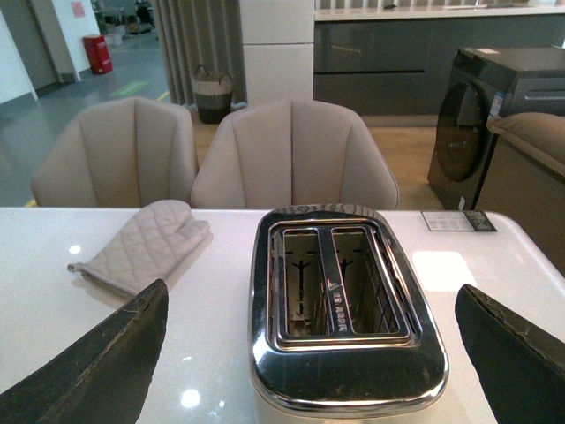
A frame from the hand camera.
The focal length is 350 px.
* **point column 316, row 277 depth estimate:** 0.39 m
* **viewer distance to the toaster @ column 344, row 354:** 0.25 m
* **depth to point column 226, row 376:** 0.45 m
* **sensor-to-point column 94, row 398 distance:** 0.07 m
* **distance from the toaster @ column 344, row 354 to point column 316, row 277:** 0.14 m
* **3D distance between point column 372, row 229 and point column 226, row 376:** 0.26 m
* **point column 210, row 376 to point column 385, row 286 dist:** 0.27 m
